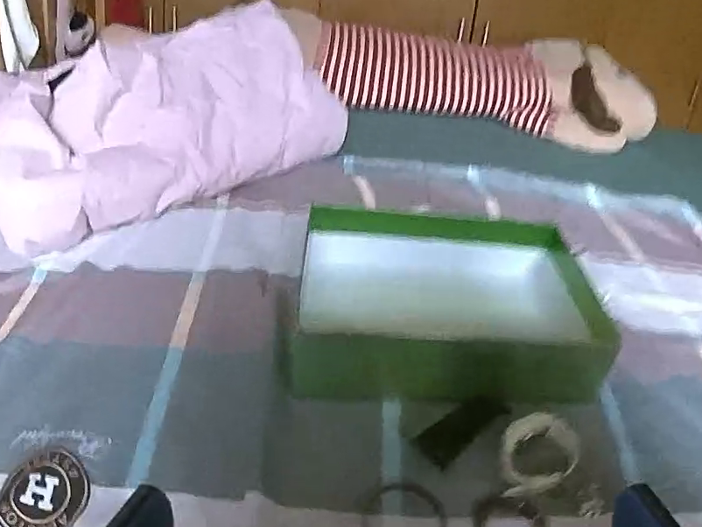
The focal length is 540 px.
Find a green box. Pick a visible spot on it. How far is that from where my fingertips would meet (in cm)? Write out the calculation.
Where the fingertips would meet: pixel (388, 474), depth ~ 13.1 cm
Green box: pixel (411, 306), depth ~ 55.1 cm
Ahead = object depth - fingertip depth = 55.1 - 13.1 = 42.0 cm
Right of the fingertips ~ 2.3 cm
Down from the fingertips ~ -6.3 cm
Straight-line distance = sqrt(ahead**2 + right**2 + down**2) = sqrt(42.0**2 + 2.3**2 + (-6.3)**2) = 42.5 cm
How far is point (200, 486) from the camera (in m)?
0.36
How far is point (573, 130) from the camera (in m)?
1.02
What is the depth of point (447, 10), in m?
1.14
